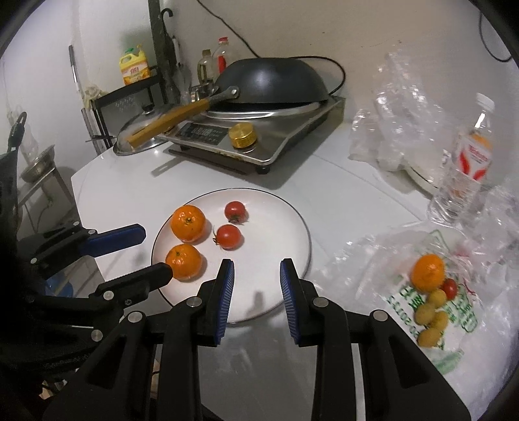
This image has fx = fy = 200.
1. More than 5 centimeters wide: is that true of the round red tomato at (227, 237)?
Nope
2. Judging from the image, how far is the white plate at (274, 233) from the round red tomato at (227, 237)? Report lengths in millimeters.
I get 58 millimeters.
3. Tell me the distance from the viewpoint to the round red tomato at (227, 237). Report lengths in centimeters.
21.7 centimeters.
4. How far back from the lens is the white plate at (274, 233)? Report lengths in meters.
The camera is 0.239 meters from the white plate at (274, 233).
